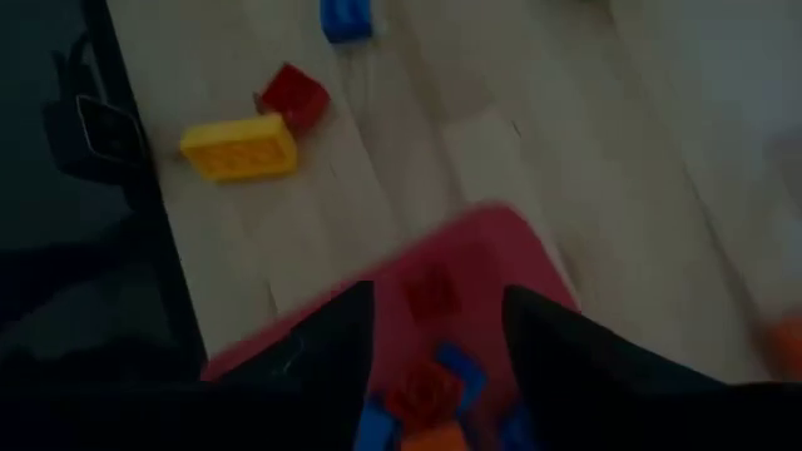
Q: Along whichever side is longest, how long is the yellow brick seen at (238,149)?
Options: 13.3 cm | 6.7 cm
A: 6.7 cm
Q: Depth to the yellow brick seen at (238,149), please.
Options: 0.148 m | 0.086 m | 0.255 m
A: 0.255 m
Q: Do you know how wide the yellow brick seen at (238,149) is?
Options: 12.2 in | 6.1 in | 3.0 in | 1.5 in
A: 1.5 in
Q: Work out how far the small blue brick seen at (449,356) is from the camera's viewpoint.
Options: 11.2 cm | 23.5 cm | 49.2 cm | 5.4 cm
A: 23.5 cm
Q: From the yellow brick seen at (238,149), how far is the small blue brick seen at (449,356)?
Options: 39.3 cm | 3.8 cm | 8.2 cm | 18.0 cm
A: 18.0 cm
